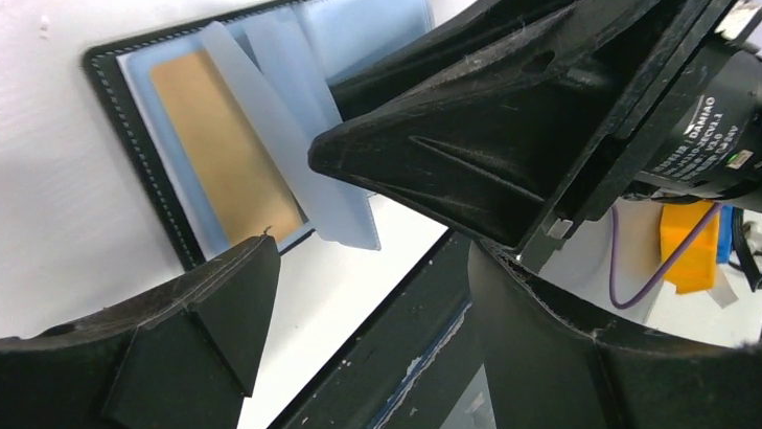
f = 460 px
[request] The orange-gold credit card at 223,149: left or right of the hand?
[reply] left
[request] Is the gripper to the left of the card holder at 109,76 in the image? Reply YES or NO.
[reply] NO
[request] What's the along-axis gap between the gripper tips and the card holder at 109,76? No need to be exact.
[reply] around 4 cm
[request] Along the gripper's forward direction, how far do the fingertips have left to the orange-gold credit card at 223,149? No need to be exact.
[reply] around 4 cm
